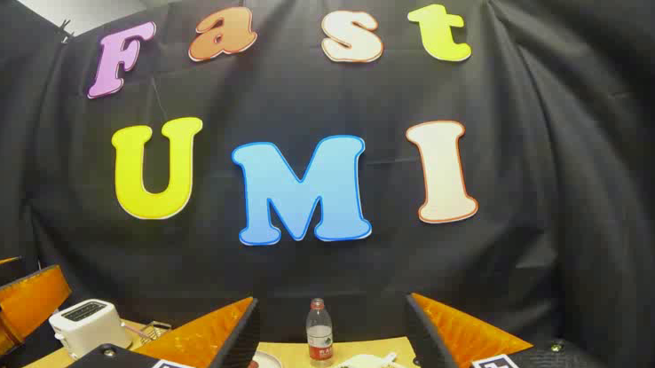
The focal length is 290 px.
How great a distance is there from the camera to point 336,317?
713 millimetres

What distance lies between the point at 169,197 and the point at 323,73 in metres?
0.587

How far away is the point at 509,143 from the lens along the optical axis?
72.0cm

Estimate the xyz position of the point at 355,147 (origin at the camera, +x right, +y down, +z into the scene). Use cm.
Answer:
(7.4, -10.9, 74.7)

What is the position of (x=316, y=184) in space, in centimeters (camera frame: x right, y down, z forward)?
(-2.9, 0.0, 73.9)

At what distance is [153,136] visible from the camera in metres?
0.714

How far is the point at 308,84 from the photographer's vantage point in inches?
29.78

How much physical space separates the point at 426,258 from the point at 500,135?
1.523ft

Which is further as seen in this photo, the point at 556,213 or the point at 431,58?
the point at 431,58

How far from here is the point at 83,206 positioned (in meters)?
0.667

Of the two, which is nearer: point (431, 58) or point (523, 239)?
point (523, 239)

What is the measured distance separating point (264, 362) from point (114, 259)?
56.8cm

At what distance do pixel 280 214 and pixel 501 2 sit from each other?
1.241m

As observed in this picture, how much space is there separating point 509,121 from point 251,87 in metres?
0.778

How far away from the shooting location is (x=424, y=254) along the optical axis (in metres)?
0.721

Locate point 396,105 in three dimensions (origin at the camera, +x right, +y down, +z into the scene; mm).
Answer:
(193, -248, 756)

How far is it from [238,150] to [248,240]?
0.912 ft

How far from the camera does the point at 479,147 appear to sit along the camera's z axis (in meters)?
0.735

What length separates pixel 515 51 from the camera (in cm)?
72.2

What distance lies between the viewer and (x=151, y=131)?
0.705m
